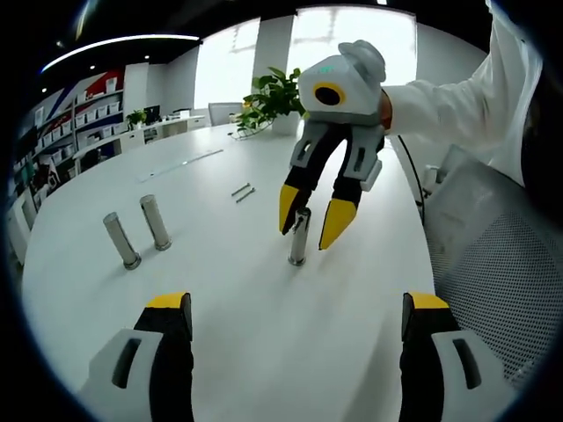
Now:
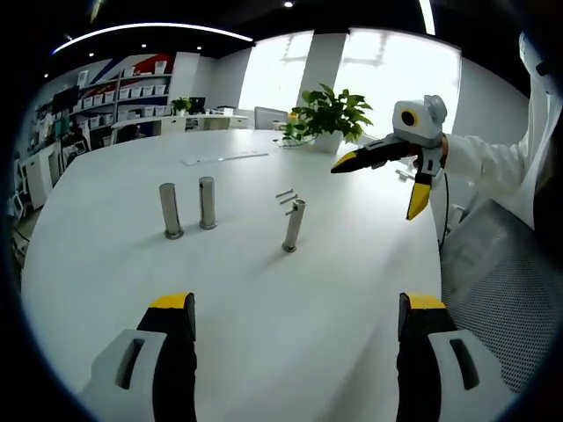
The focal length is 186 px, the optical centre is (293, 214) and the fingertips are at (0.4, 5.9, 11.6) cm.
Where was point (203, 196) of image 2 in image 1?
[148, 217]
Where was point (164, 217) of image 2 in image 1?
[118, 249]
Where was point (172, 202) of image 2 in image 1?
[120, 232]
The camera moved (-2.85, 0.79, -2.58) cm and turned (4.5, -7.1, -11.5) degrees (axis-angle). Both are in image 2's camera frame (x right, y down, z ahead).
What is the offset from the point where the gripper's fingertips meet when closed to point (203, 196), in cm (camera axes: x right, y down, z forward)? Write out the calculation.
Same point in image 1: (148, 217)
Lens distortion: too large to triangulate
Estimated depth: about 20.3 cm
Right of the camera: about -10.7 cm
Down from the camera: about -2.2 cm
Offset = (right, down, depth) - fingertips = (-10.7, -2.2, 20.3) - (0.4, 5.9, 11.6) = (-11.1, -8.1, 8.7) cm
Between the fingers? no
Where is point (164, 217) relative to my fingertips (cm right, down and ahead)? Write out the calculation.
Same point in image 1: (118, 249)
Lens distortion: too large to triangulate
Estimated depth: about 18.0 cm
Right of the camera: about -15.0 cm
Down from the camera: about 0.4 cm
Offset = (right, down, depth) - fingertips = (-15.0, 0.4, 18.0) - (0.4, 5.9, 11.6) = (-15.4, -5.5, 6.4) cm
Between the fingers? no
